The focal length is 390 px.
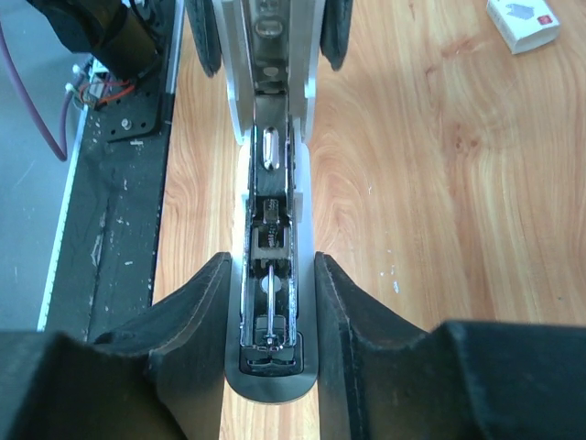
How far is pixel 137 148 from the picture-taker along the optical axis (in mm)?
411

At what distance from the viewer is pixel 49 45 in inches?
20.85

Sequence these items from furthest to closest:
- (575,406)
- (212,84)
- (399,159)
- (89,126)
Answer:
(89,126), (212,84), (399,159), (575,406)

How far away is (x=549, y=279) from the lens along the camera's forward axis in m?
0.26

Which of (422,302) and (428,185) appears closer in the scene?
(422,302)

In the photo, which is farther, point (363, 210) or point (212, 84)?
point (212, 84)

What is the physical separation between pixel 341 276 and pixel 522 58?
0.30 meters

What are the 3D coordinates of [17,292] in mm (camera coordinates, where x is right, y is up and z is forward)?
(-292, -77, 397)

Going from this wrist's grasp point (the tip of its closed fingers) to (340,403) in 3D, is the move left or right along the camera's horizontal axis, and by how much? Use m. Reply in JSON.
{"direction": "right", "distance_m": 0.024}

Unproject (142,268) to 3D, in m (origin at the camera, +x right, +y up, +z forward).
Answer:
(-0.142, -0.045, 0.361)

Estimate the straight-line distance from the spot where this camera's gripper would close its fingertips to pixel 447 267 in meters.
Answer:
0.18

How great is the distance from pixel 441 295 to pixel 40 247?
1.309 ft

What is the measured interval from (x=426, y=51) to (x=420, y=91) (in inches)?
1.58

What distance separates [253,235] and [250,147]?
3.5cm

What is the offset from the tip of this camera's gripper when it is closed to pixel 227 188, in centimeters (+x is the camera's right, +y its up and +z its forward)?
(-4.7, 4.7, 21.5)

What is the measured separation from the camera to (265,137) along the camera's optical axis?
145 millimetres

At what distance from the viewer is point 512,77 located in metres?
0.32

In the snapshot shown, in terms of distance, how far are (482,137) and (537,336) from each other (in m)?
0.31

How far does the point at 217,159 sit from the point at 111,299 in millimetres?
166

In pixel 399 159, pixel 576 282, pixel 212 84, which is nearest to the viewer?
pixel 576 282

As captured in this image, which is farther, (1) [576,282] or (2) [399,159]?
(2) [399,159]

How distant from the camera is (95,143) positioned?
1.416 ft

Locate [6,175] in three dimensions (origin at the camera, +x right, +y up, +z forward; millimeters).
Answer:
(-359, 56, 468)

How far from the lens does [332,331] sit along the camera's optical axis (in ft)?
0.29

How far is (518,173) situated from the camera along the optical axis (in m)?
0.29

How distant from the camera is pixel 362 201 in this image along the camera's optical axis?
32.0cm

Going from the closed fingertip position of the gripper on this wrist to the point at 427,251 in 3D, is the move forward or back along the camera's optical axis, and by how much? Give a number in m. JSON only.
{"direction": "forward", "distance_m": 0.143}
